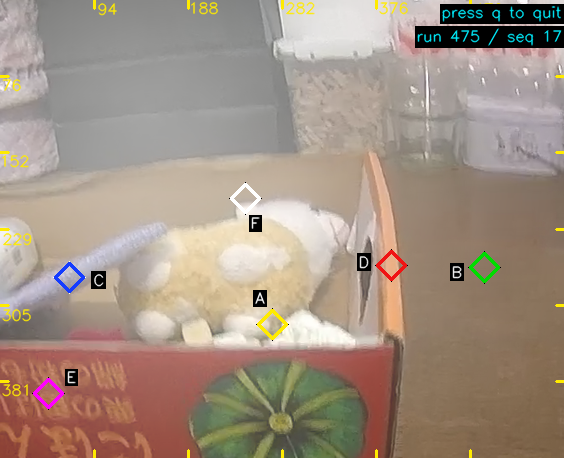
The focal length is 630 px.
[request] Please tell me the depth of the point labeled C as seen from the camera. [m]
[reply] about 0.259 metres
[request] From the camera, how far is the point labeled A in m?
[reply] about 0.304 metres
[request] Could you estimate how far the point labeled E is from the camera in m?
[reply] about 0.203 metres
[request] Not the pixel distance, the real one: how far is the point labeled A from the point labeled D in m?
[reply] about 0.088 metres
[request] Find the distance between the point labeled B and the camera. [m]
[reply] about 0.400 metres
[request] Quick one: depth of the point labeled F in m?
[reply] about 0.407 metres
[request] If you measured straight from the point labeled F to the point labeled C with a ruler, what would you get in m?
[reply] about 0.167 metres
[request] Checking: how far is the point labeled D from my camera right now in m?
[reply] about 0.236 metres
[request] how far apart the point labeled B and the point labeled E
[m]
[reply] about 0.293 metres
